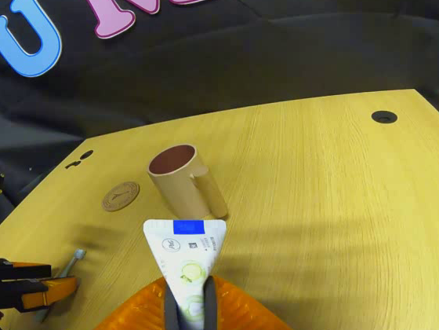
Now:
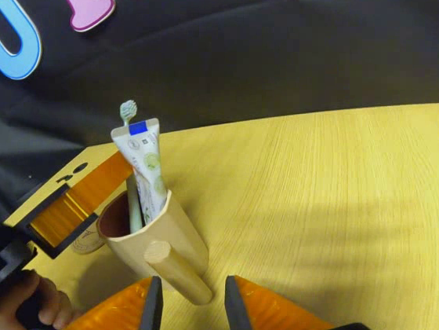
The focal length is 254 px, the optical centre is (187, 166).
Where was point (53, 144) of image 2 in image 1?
[55, 137]
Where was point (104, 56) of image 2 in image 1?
[119, 59]
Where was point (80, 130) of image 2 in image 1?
[82, 123]
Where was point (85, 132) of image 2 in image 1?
[86, 126]
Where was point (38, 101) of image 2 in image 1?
[44, 98]
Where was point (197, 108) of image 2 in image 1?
[190, 100]
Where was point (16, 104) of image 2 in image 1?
[21, 101]
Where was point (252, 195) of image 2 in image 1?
[240, 154]
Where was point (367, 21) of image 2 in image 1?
[318, 36]
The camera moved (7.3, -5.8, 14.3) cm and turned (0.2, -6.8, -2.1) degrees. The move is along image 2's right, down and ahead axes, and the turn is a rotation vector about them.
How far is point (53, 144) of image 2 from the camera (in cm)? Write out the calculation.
Match in image 1: (55, 137)
Lens distortion: too large to triangulate
Depth ≈ 84.1 cm
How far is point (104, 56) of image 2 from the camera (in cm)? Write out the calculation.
Match in image 1: (119, 59)
Lens distortion: too large to triangulate
Depth ≈ 44.2 cm
